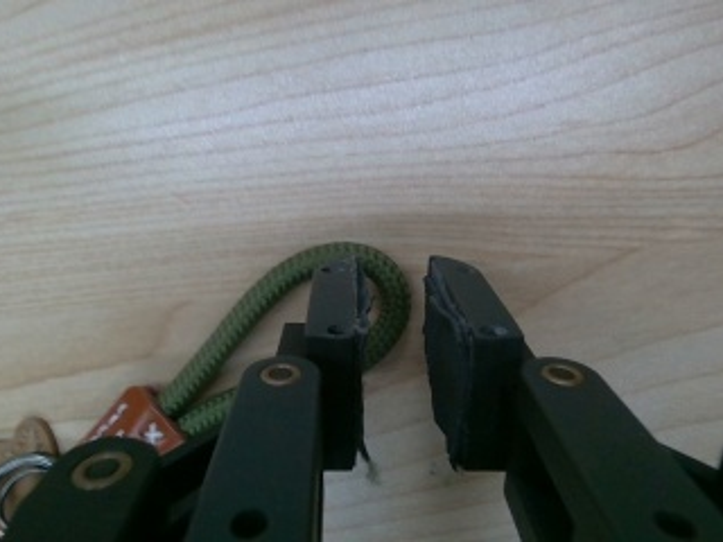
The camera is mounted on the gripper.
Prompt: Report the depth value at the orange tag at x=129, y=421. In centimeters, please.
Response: 11.5 centimeters

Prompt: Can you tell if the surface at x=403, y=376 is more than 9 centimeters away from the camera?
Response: yes

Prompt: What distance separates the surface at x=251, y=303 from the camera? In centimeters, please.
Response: 11.6 centimeters

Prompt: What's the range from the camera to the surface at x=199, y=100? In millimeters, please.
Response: 117 millimeters

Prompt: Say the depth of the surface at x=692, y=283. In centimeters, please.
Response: 11.4 centimeters

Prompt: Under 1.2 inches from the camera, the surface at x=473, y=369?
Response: no

